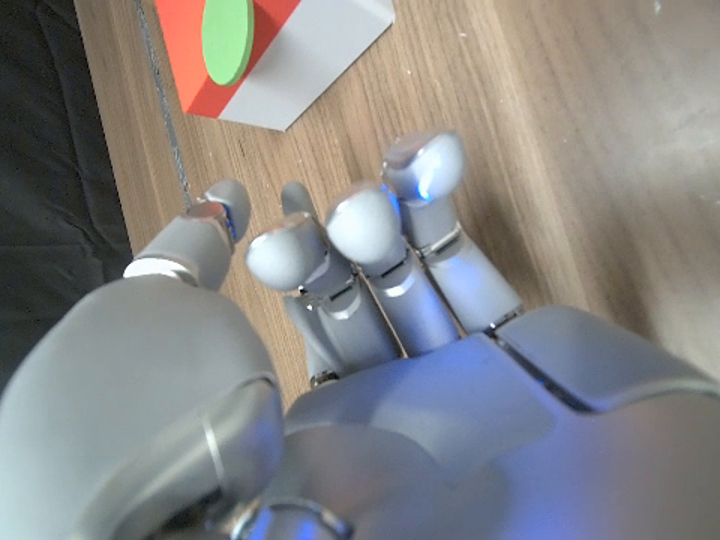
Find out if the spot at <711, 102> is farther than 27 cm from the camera No
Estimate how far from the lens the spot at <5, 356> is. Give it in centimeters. Roughly 43.5 cm.
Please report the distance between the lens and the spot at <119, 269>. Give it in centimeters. Around 56.3 cm.
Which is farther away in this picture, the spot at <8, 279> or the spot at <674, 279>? The spot at <8, 279> is the farther one.
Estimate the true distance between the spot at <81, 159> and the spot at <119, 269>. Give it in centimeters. Estimated: 18.8 cm.
